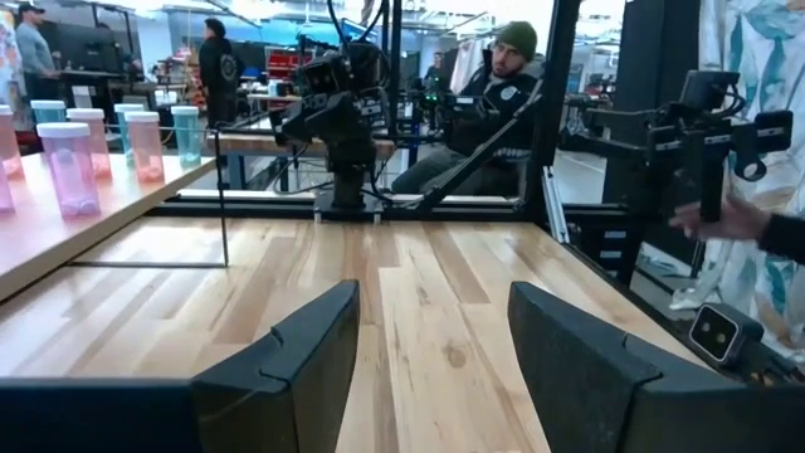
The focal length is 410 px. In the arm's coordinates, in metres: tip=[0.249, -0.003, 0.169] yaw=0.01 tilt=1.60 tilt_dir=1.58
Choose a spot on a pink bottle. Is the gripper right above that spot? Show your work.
Pink bottle: at (66, 136)
Where the gripper would land: below the picture
Offset right in the picture ≈ -0.233 m
Offset up in the picture ≈ 0.169 m
Picture right, in the arm's axes = (cos(yaw), sin(yaw)) = (cos(0.01), sin(0.01)) = (1.000, 0.010)
Picture up, in the arm's axes = (-sin(yaw), cos(yaw)) = (-0.010, 1.000)
Move = offset right × picture right + offset up × picture up = -0.233 × (1.000, 0.010) + 0.169 × (-0.010, 1.000) = (-0.235, 0.167) m
Target = tip + move = (0.249, -0.003) + (-0.235, 0.167) = (0.014, 0.164) m
Distance to move = √((-0.235)² + 0.167²) = 0.288 m
Lined up (within 0.02 m)? 0.288 ≥ 0.02, so no
